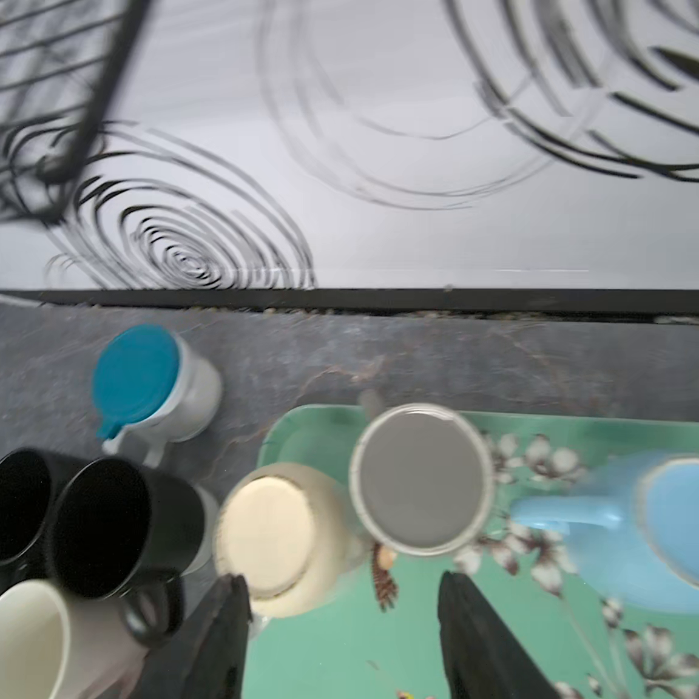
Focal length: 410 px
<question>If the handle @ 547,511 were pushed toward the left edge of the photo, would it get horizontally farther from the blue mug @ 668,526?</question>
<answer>yes</answer>
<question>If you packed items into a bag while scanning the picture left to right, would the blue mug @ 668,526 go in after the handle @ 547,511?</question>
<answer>yes</answer>
